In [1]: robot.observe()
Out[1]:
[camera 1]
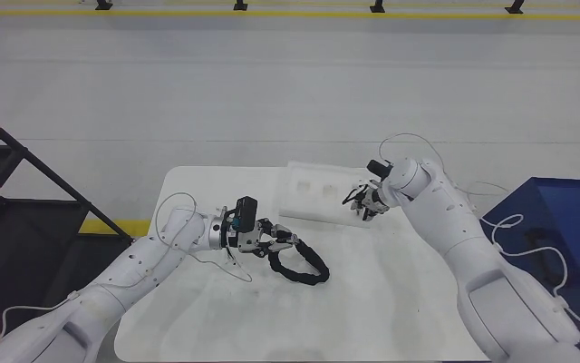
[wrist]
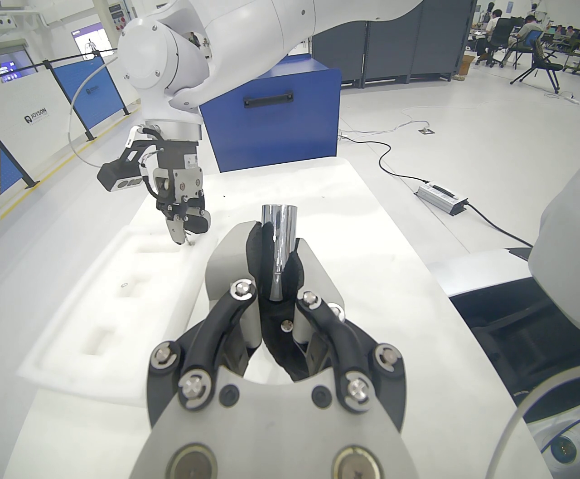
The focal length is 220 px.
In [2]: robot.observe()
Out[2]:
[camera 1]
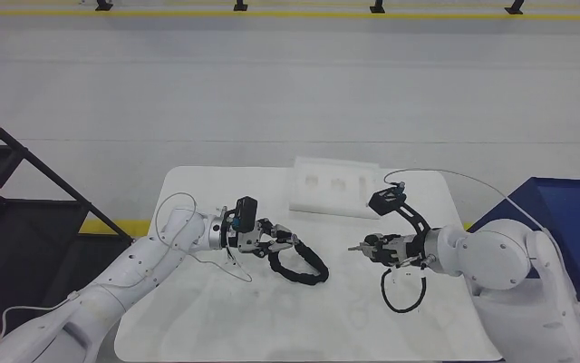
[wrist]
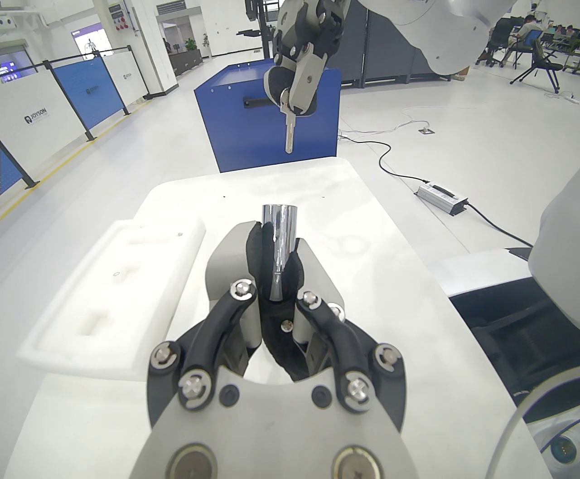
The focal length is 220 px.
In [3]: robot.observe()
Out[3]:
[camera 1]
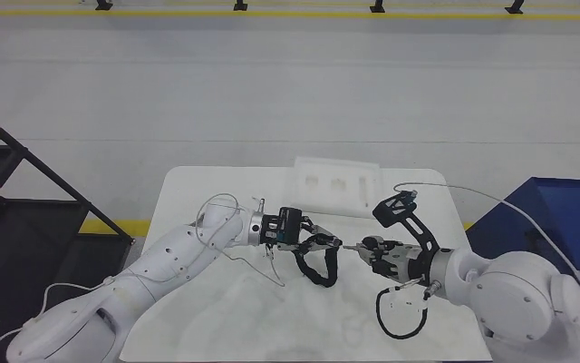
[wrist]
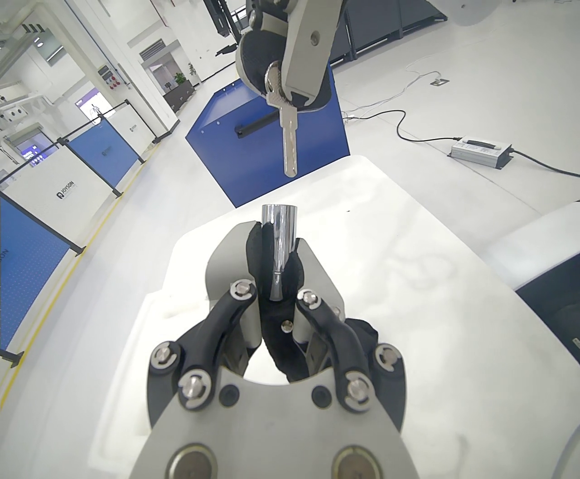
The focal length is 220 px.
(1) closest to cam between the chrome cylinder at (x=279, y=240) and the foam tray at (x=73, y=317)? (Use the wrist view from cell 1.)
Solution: chrome cylinder
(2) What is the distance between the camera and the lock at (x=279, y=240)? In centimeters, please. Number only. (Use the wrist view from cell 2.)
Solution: 11.0
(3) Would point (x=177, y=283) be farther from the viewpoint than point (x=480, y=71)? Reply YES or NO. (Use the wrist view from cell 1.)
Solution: NO
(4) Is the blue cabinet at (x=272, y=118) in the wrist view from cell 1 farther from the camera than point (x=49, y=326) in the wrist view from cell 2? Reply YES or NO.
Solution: YES
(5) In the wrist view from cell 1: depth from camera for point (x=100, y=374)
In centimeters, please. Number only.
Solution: 24.4
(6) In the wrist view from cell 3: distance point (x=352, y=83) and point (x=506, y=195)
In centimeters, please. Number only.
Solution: 255.9
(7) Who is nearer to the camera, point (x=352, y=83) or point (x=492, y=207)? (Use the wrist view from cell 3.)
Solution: point (x=492, y=207)
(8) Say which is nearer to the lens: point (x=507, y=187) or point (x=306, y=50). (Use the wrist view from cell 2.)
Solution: point (x=306, y=50)
